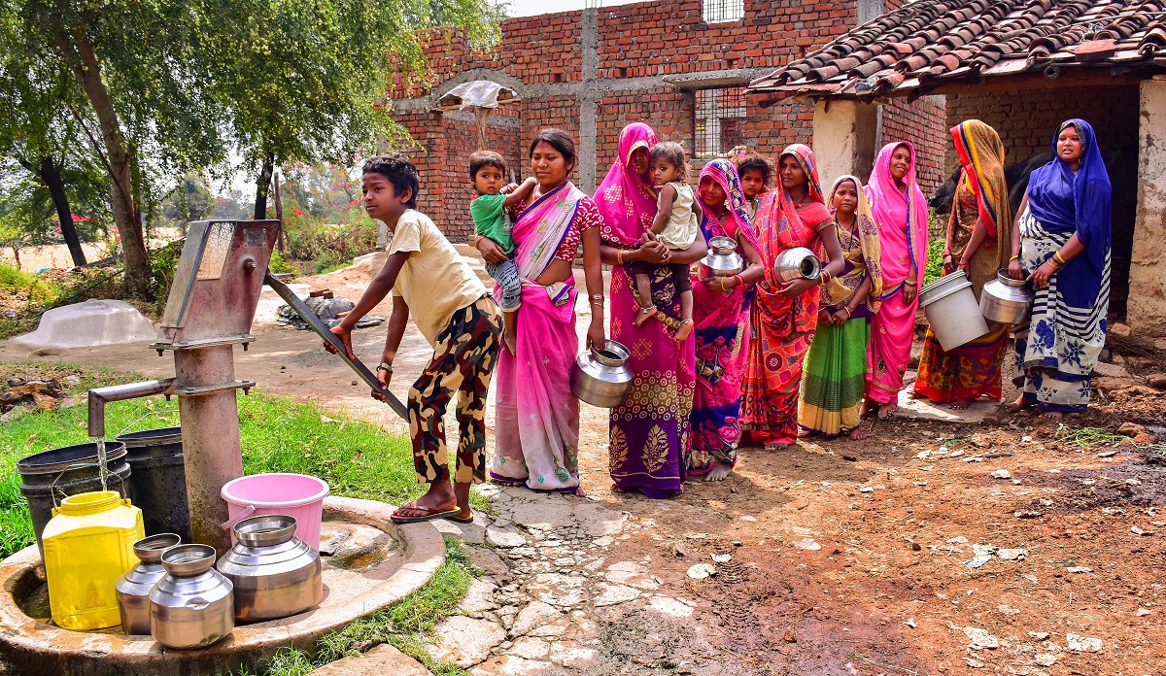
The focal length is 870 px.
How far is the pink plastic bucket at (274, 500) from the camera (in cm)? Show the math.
Edges: (220, 492), (328, 492)
Real size ~ 39.9 cm
Size in pixels = 328 - 220 = 108 px
Distance from the camera = focal length * real size / size in pixels = 870 * 39.9 / 108 = 321.4 cm
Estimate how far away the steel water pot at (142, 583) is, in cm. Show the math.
Edges: (159, 534), (125, 634)
Real size ~ 33.3 cm
Size in pixels = sqrt((159 - 125)**2 + (634 - 534)**2) = 106 px
Distance from the camera = focal length * real size / size in pixels = 870 * 33.3 / 106 = 273.3 cm
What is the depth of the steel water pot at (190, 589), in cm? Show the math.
Edges: (190, 543), (190, 648)
Real size ~ 31.0 cm
Size in pixels = 648 - 543 = 105 px
Distance from the camera = focal length * real size / size in pixels = 870 * 31.0 / 105 = 256.9 cm
